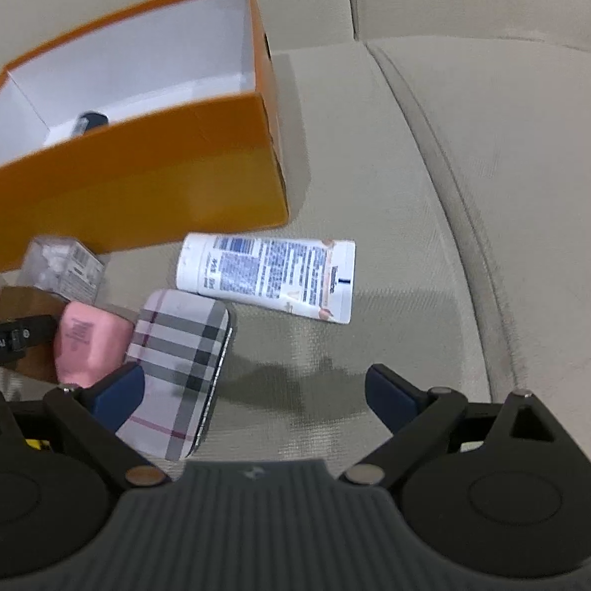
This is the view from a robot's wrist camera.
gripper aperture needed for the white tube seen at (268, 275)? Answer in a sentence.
The width across the white tube seen at (268, 275) works out to 4.5 centimeters.
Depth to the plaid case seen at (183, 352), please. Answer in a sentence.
From where the picture was taken, the plaid case seen at (183, 352) is about 21.5 centimeters away.
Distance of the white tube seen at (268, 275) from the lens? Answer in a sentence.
Along the camera's viewing axis, the white tube seen at (268, 275) is 23.0 centimeters out.
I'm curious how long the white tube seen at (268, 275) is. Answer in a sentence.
The real-world length of the white tube seen at (268, 275) comes to approximately 11.3 centimeters.
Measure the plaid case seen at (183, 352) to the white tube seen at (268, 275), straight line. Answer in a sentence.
In the real scene, the plaid case seen at (183, 352) and the white tube seen at (268, 275) are separated by 6.9 centimeters, point to point.
